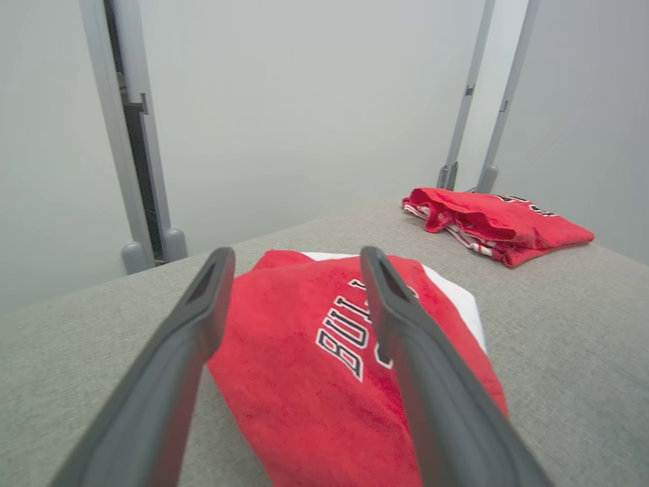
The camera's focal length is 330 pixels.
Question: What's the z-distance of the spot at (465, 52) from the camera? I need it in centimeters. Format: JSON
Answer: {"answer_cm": 96}

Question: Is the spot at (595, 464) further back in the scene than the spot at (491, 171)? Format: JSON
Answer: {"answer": false}

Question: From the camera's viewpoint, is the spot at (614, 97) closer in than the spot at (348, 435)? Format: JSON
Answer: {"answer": false}

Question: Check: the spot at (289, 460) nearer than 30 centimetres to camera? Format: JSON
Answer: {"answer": true}

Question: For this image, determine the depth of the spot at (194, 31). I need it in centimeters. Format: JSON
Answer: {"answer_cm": 53}

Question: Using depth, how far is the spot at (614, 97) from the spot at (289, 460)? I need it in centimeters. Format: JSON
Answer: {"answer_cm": 116}

